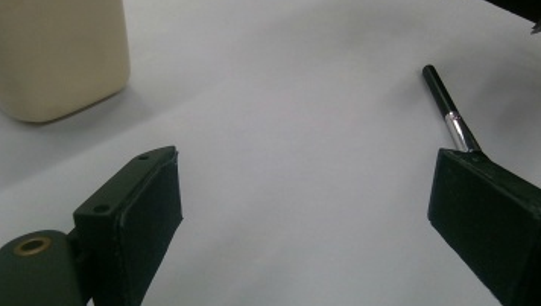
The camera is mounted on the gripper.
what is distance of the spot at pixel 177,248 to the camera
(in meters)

~0.173 m

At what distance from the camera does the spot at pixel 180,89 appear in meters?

~0.256 m

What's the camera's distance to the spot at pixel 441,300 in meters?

~0.184 m

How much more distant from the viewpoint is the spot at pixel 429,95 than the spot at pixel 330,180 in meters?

~0.093 m

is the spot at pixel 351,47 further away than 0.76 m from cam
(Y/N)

N

